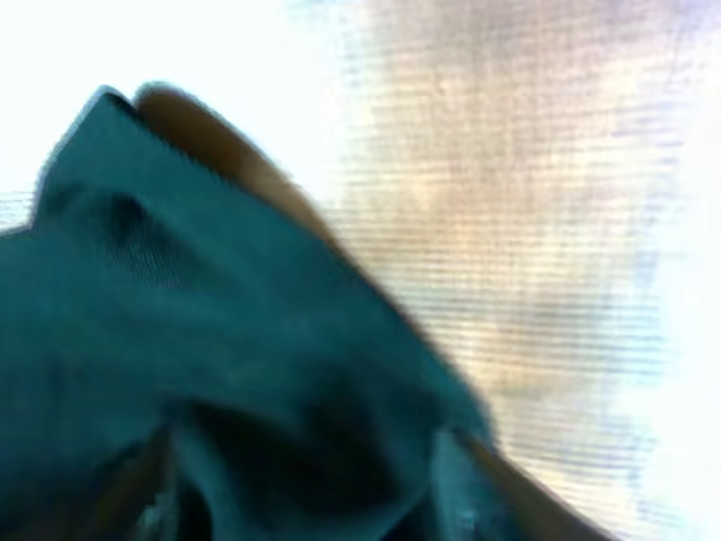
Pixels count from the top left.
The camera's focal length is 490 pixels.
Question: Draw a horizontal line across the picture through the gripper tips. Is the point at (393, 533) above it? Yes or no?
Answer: No

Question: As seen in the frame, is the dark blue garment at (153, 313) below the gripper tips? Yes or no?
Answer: No

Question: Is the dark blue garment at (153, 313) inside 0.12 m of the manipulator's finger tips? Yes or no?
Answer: Yes

